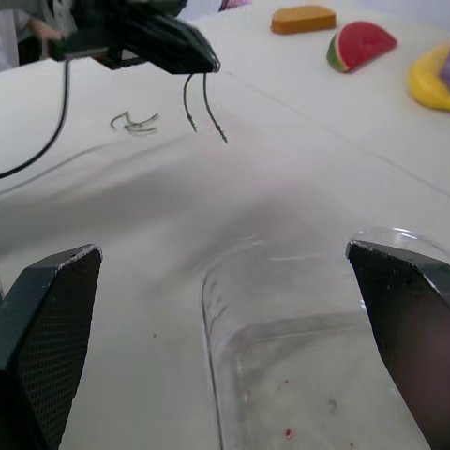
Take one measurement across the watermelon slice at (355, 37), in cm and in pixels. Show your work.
Actual size ≈ 6.6 cm
Edges: (348, 24), (368, 61)
Size in the image = √((368 - 348)² + (61 - 24)²) = 42 px
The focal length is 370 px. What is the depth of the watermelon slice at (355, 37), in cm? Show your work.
Depth = focal length · actual size / size in the image = 370 · 6.6 / 42 = 58.1 cm
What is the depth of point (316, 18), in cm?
64.5
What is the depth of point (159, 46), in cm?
23.8
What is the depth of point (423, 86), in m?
0.46
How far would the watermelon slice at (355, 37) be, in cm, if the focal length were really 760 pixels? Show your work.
Depth = focal length · actual size / size in the image = 760 · 6.6 / 42 = 119.4 cm
